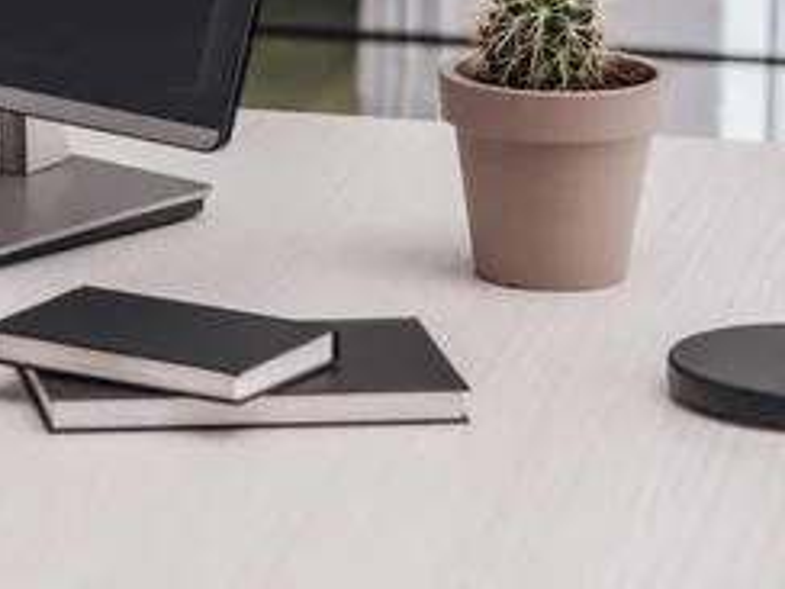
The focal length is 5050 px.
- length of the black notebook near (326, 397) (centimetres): 23.1
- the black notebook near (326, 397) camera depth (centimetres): 276.4
